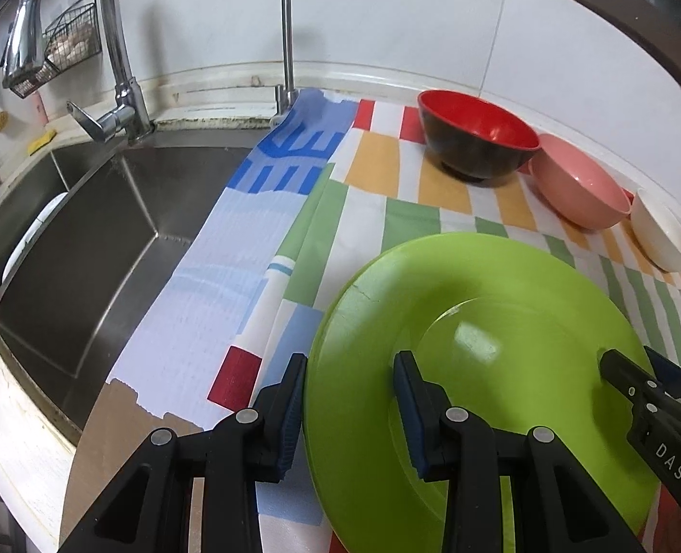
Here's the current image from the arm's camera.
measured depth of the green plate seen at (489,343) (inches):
5.4
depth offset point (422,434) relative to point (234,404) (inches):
-2.2
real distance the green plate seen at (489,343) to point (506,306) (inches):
1.1
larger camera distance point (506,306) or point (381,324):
point (506,306)
